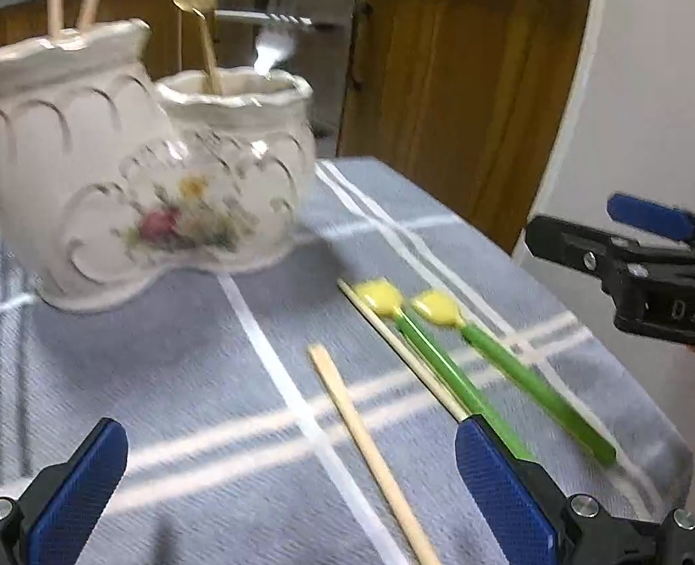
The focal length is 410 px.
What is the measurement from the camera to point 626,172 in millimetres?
246

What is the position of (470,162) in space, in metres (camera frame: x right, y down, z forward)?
(0.160, -0.152, 0.492)

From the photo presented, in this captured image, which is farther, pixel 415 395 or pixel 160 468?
pixel 415 395

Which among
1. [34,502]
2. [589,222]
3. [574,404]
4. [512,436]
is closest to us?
[34,502]

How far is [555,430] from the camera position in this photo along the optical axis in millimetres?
170

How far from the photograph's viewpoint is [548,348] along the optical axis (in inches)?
8.39

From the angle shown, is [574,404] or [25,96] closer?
[25,96]

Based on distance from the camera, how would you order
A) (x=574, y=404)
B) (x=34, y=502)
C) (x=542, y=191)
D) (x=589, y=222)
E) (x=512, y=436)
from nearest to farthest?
(x=34, y=502)
(x=512, y=436)
(x=574, y=404)
(x=589, y=222)
(x=542, y=191)

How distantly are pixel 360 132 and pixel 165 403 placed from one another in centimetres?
59.1

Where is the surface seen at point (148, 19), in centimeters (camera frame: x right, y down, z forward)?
(-68.1, -98.9, 114.7)

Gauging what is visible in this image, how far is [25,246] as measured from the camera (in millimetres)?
140

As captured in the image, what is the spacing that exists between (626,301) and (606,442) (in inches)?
4.02

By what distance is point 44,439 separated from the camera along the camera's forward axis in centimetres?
12.1

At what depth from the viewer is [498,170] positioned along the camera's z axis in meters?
0.460

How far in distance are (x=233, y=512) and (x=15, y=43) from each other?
1597 mm

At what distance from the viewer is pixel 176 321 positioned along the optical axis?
185mm

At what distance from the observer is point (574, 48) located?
32.3 cm

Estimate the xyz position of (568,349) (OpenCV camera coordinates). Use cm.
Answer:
(13.2, 3.6, 21.6)

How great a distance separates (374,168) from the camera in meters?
0.357

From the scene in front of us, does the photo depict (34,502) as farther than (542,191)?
No

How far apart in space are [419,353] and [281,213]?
96mm

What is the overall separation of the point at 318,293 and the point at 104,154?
5.03 inches

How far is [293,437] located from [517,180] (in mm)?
408
